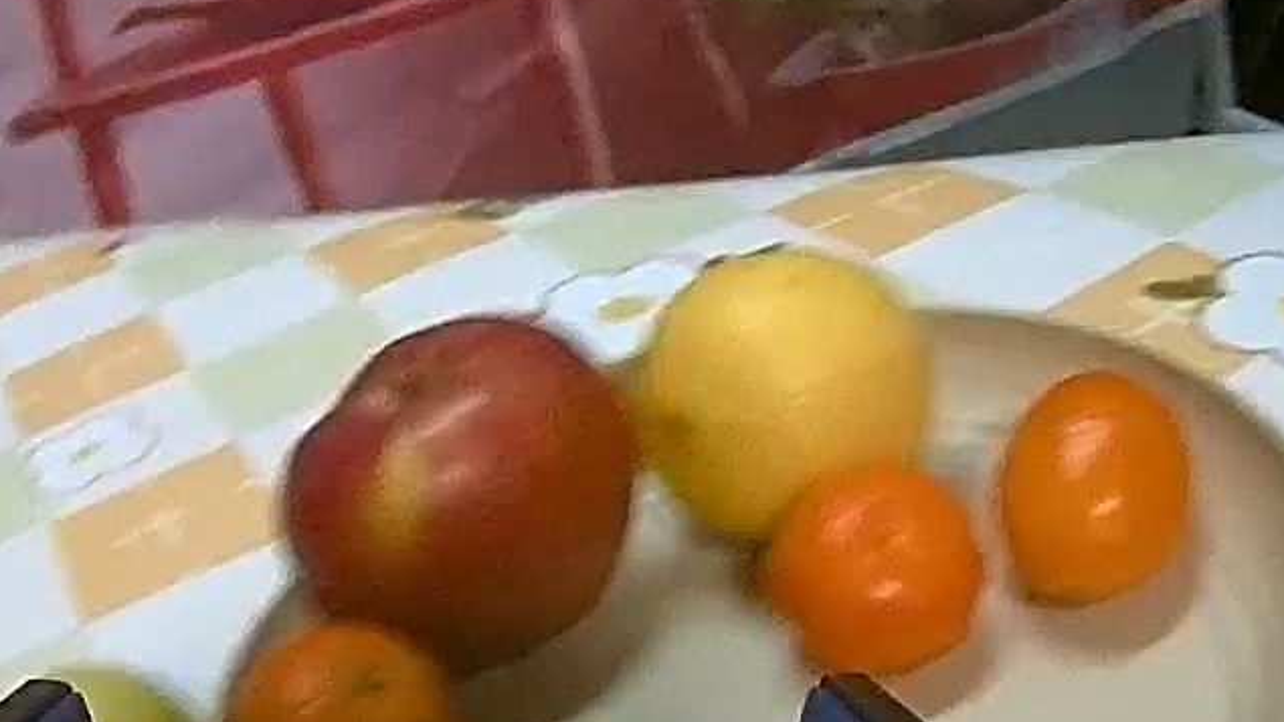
I'd like to know the distance between the plate @ (1216,682) and the small red apple @ (464,490). Give it in cm. Round it. About 13 cm.
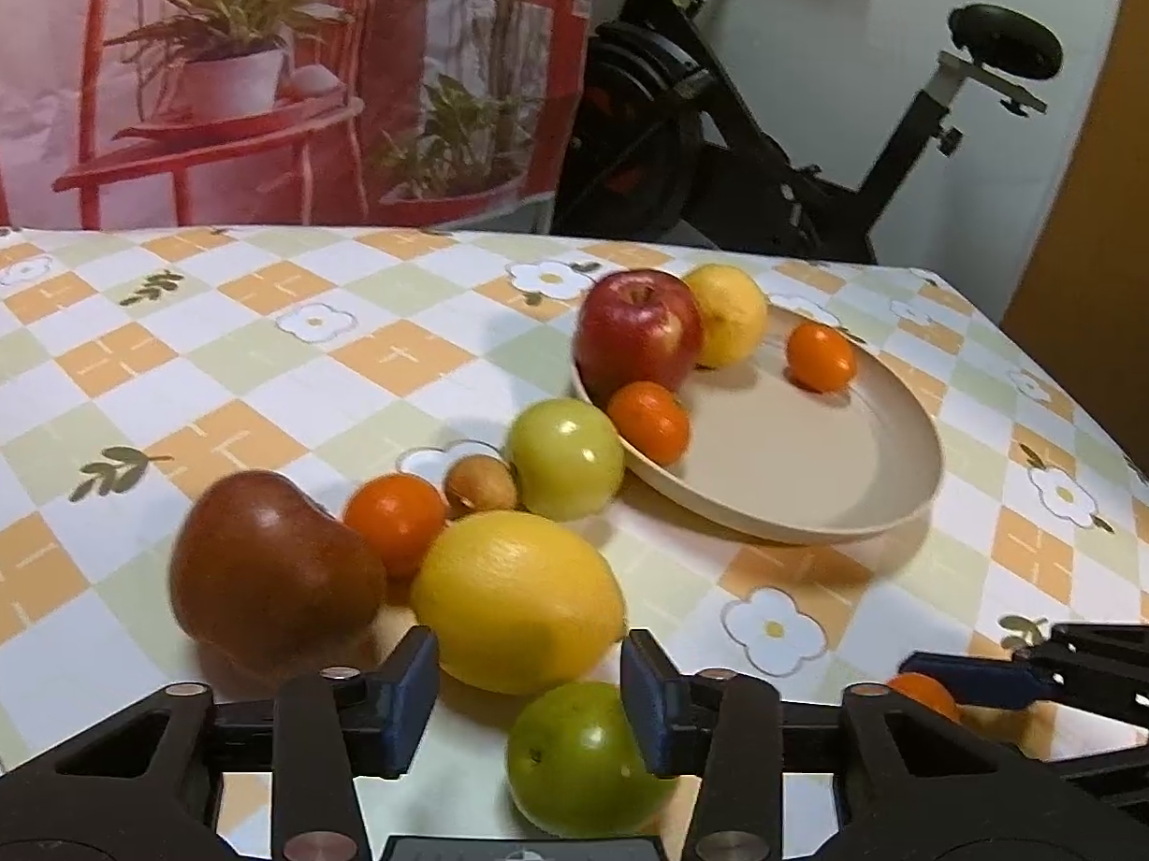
I'd like to know the distance between the plate @ (781,460) and the exercise bike @ (641,173). Give it in cm. Round it. About 115 cm.
